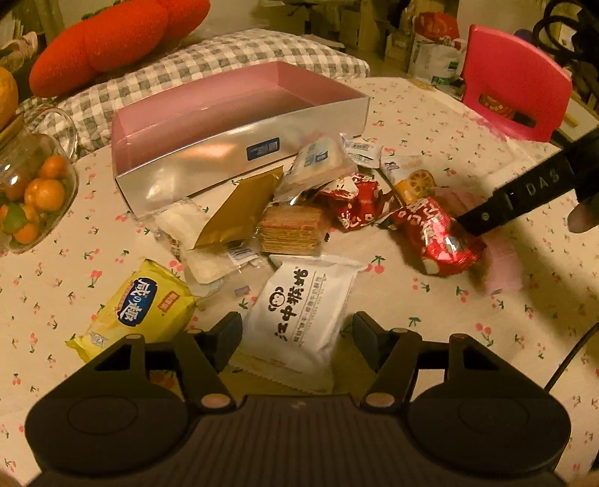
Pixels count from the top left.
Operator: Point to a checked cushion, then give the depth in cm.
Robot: 210,60, 32.8 cm
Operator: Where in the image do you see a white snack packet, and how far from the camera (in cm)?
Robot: 300,315, 15.1 cm
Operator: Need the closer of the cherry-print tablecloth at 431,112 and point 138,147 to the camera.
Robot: point 138,147
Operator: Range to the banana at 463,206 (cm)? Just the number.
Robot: Not in this picture
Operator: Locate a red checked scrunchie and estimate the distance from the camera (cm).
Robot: Not visible
